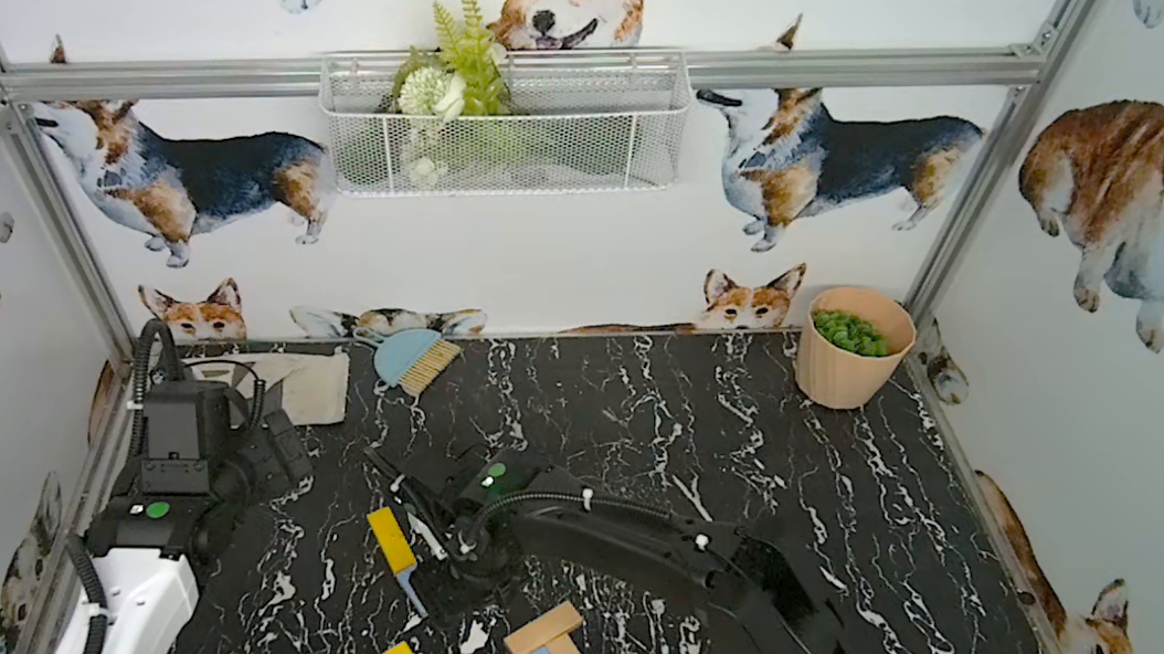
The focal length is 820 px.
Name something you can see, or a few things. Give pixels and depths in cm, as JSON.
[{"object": "pink pot with greens", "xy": [854, 341], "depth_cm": 107.4}, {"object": "long natural wood block", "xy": [545, 631], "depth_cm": 94.0}, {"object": "beige work glove", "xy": [313, 383], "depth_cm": 119.1}]
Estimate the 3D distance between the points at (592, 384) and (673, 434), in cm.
13.8
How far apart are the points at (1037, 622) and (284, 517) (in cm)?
93.4
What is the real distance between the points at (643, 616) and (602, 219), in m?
0.53
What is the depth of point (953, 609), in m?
0.96
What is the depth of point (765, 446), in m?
1.11
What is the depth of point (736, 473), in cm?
108.6
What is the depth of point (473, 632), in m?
0.94
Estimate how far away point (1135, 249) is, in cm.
86.3
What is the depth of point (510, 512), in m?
0.66
